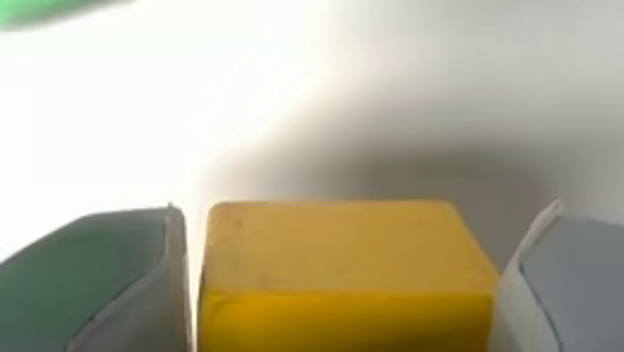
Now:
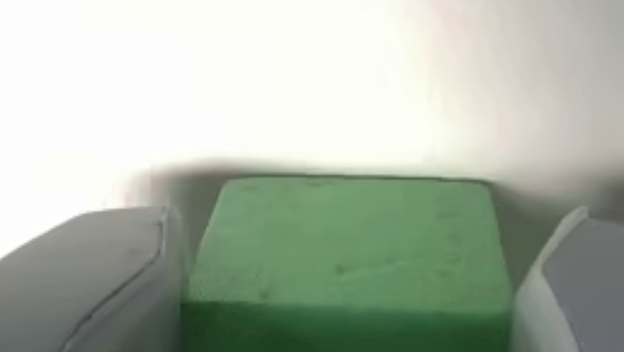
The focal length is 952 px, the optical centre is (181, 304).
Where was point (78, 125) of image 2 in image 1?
out of view
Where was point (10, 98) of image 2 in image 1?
out of view
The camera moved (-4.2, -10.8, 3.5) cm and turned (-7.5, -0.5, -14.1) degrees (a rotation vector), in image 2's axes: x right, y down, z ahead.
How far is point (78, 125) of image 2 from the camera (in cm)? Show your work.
Same point in image 1: out of view, so can't triangulate
Depth by eye ~ 15.3 cm
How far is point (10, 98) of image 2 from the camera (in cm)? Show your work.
Same point in image 1: out of view, so can't triangulate
Depth by eye ~ 15.3 cm
